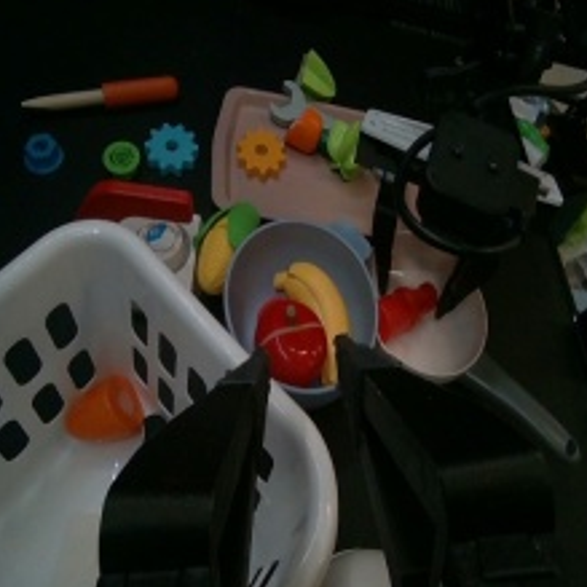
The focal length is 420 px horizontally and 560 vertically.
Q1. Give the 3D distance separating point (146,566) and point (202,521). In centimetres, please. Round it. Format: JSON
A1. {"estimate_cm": 1}

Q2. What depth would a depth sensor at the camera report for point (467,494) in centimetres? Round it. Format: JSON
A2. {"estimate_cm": 7}

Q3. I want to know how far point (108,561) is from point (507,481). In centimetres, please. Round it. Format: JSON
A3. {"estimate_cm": 7}

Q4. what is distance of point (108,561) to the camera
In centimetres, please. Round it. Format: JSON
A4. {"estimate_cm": 7}

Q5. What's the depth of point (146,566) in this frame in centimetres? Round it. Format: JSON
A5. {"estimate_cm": 7}

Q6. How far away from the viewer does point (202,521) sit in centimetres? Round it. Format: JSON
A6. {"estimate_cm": 7}

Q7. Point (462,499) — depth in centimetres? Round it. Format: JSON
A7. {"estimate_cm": 7}

